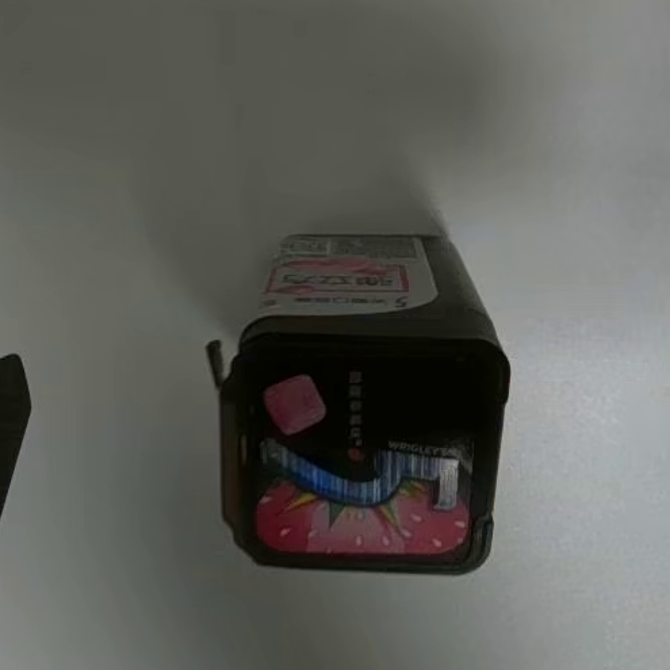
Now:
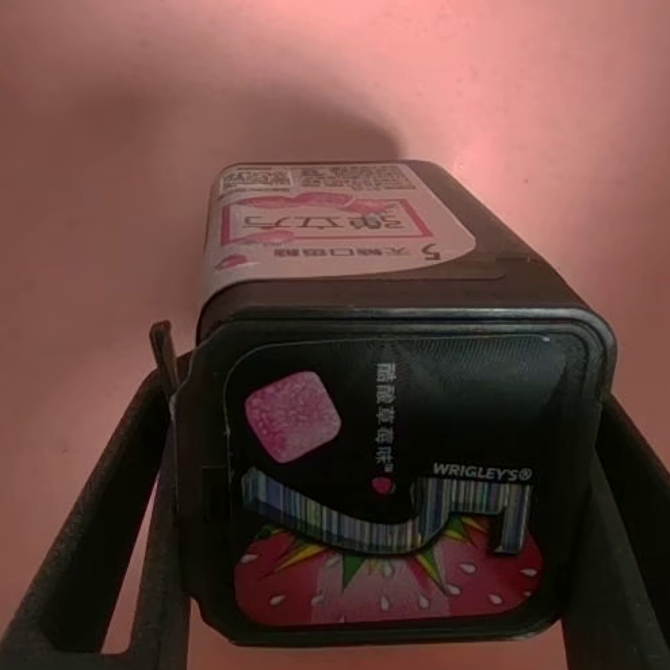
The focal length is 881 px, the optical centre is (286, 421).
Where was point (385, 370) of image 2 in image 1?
moved
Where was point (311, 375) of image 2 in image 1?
moved
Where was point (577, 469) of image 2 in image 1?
on the gripper
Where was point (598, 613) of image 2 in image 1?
on the gripper
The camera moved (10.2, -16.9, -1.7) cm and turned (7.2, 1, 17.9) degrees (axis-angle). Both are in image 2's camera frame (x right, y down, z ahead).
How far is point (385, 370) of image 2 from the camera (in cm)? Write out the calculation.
Match in image 1: it moved, so can't triangulate
Depth ≈ 8.3 cm
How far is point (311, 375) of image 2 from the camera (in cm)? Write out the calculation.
Match in image 1: it moved, so can't triangulate
Depth ≈ 8.2 cm
